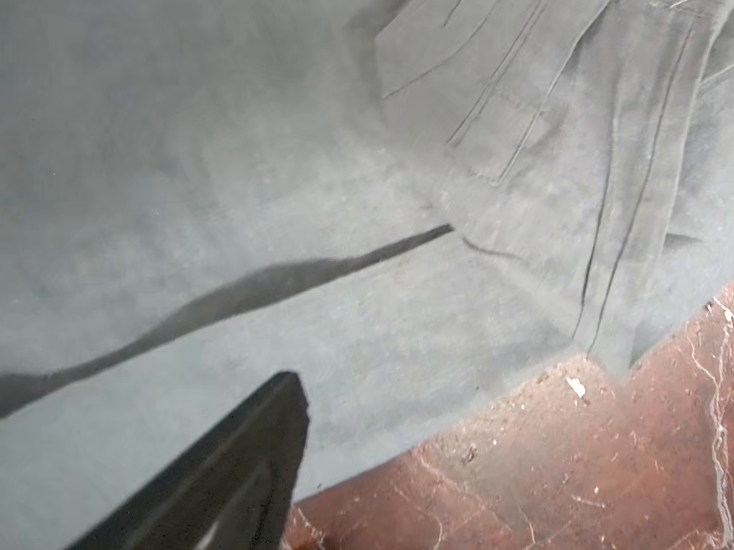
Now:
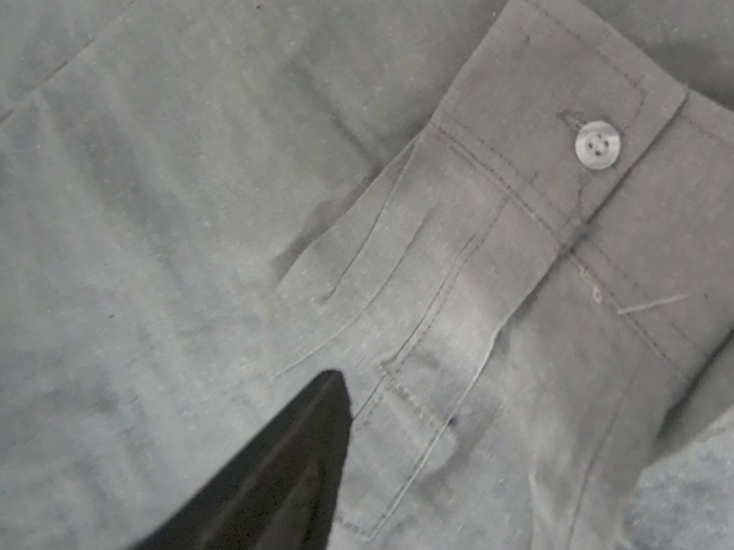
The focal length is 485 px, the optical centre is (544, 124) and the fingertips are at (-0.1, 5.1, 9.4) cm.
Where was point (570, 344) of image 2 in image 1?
[637, 35]
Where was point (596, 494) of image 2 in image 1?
[675, 99]
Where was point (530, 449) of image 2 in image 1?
[612, 104]
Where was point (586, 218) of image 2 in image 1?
out of view
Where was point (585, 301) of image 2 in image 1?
[643, 10]
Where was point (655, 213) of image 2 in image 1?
out of view
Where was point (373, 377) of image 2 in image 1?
[477, 89]
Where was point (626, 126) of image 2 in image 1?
out of view
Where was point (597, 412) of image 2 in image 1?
[669, 56]
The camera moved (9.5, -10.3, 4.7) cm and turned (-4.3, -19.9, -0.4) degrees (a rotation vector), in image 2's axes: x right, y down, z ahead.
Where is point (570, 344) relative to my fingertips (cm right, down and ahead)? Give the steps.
In image 1: (637, 35)
Lens distortion: small
Corrected for the turn = (637, 35) rotated by (4.3, 19.9, 0.4) degrees = (837, -18)
Shift in y = -18 - 344 = -362 px
Pixels from centre = -18 - 124 = -142 px
Depth = (focal length × move down - pixels from centre × move ahead) / shift = (485 × (-10.3) - (-142) × 4.7) / (-362) = (-4995.5 - (-667.4)) / (-362) = -4328.1 / (-362) = 12.0 cm
Right of the camera ≈ 0.6 cm
Down from the camera ≈ 5.1 cm
From the fingertips = (right, down, depth) - fingertips = (0.6, 5.1, 12.0) - (-0.1, 5.1, 9.4) = (0.7, 0.0, 2.6) cm
Would closing now pinch that exact spot? no
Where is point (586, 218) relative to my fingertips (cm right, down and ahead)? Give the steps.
In image 1: out of view, so can't triangulate
Depth ≈ 12.6 cm
Right of the camera = (x - centre x) × depth / focal length = (586 - 544) × 12.6 / 485 = 1.1 cm
Down from the camera = (y - centre y) × depth / focal length = (218 - 124) × 12.6 / 485 = 2.4 cm
From the fingertips = (right, down, depth) - fingertips = (1.1, 2.4, 12.6) - (-0.1, 5.1, 9.4) = (1.2, -2.7, 3.2) cm
Would closing now pinch that exact spot? no
